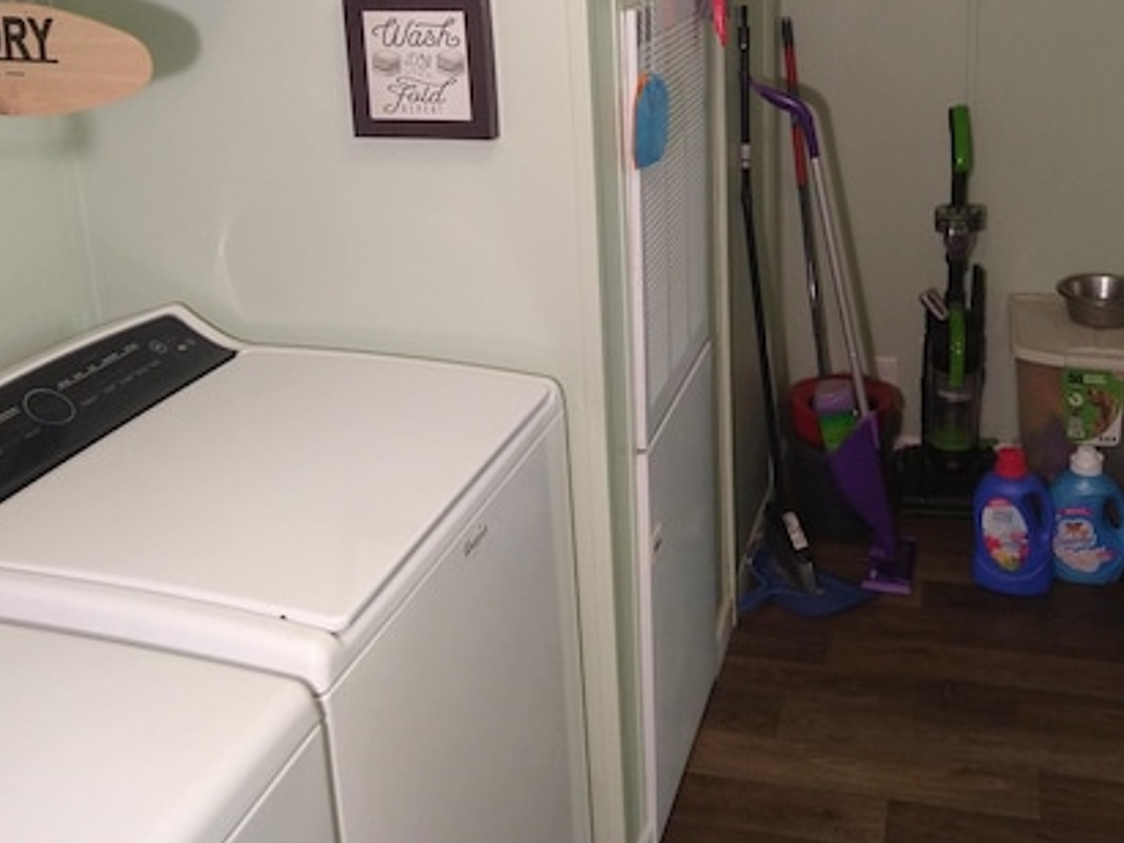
How far away does the plastic storage container at (1100,387) sit from the point where this was shot in m?
Answer: 3.36
If I drew a straight line from the upright vacuum cleaner at (953,351) to the plastic storage container at (1100,387), how long would it be in m?
Answer: 0.33
Report the depth value at the upright vacuum cleaner. Use m.
Answer: 3.53
How long is the upright vacuum cleaner in reality in m?
Answer: 0.89
